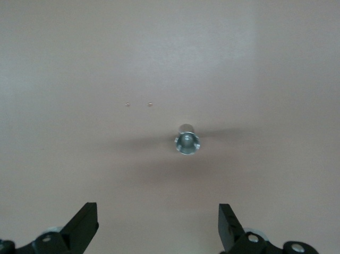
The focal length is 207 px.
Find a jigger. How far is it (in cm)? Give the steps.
Position in the image: (187, 141)
Endpoints: (177, 136), (199, 144)
Size in the image = sqrt((199 - 177)^2 + (144 - 136)^2) = 23 px
Real size: about 5.0 cm
Depth = focal length * real size / size in the image = 207 * 5.0 / 23 = 45.0 cm
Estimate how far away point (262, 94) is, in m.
0.503
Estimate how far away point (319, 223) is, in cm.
57.7
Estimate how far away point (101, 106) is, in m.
0.515
